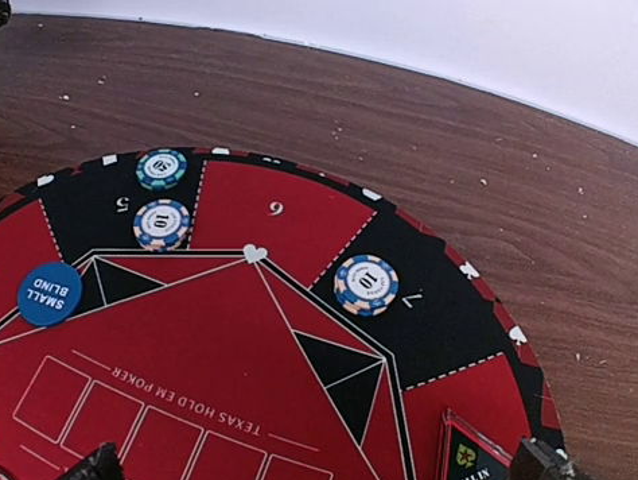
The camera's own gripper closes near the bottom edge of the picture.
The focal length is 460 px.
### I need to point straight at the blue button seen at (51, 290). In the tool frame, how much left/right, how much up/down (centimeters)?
left 17.5 cm, down 5.5 cm

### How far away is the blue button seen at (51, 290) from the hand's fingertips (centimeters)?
24.8 cm

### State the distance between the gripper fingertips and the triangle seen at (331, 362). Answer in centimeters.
17.4 cm

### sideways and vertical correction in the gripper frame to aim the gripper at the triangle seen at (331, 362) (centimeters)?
right 0.9 cm, down 8.9 cm

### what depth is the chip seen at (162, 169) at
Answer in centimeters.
34.1 cm

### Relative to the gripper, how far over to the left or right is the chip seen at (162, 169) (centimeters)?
left 12.0 cm

